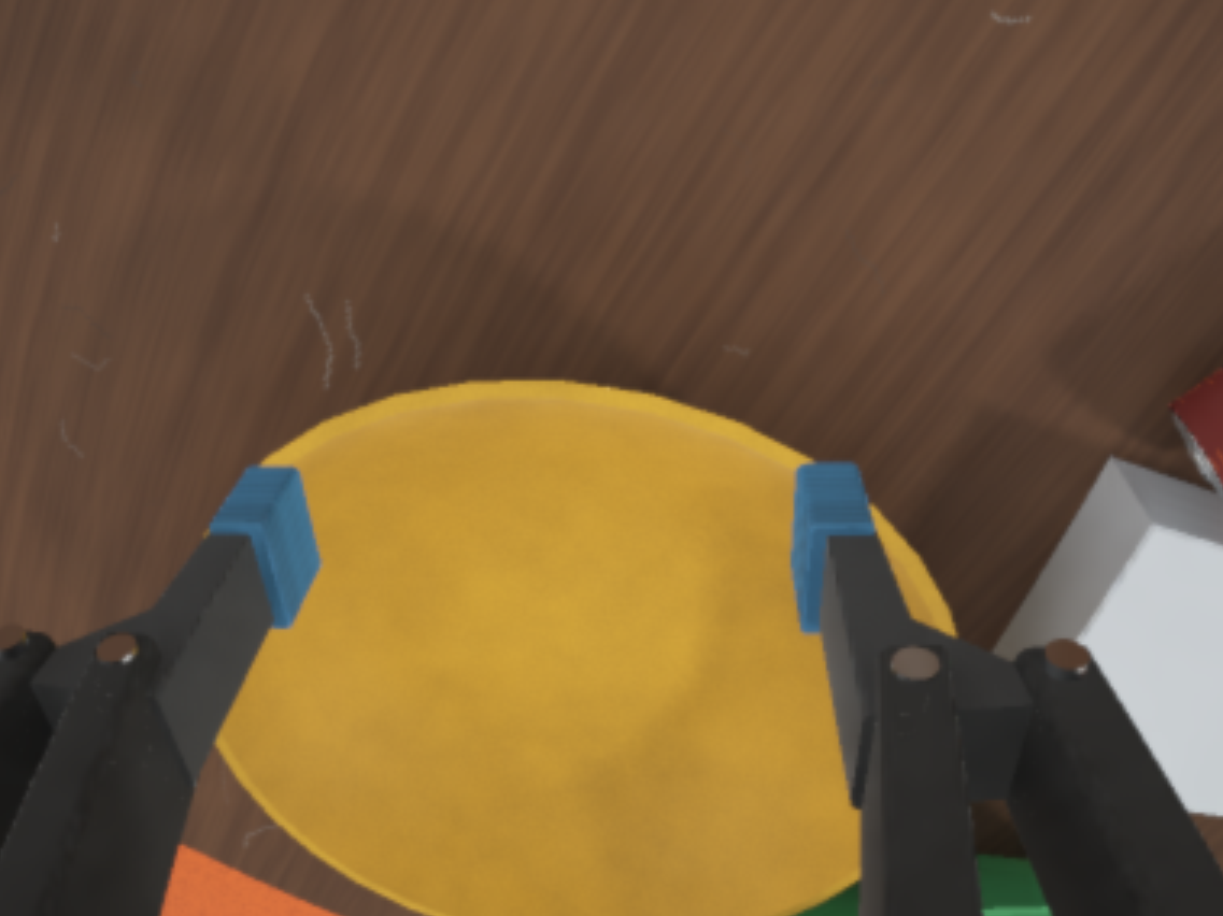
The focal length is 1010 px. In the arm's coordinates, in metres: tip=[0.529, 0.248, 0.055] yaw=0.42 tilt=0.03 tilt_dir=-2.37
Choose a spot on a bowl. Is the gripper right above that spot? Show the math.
Bowl: pixel (556, 669)
Going straight down, the gripper lands at: (574, 399)
Gap right in the picture: about -0.013 m
Gap up in the picture: about -0.083 m
Picture right, in the arm's axes = (cos(yaw), sin(yaw)) = (cos(0.42), sin(0.42)) = (0.913, 0.408)
Picture up, in the arm's axes = (-sin(yaw), cos(yaw)) = (-0.408, 0.913)
Move = gap right * picture right + gap up * picture up = -0.013 * (0.913, 0.408) + (-0.083) * (-0.408, 0.913) = (0.022, -0.081) m
Goal = tip + move = (0.529, 0.248) + (0.022, -0.081) = (0.551, 0.167) m
Distance to move = sqrt(0.022^2 + (-0.081)^2) = 0.084 m
Lined up (within 0.02 m)? 0.084 >= 0.02, so no
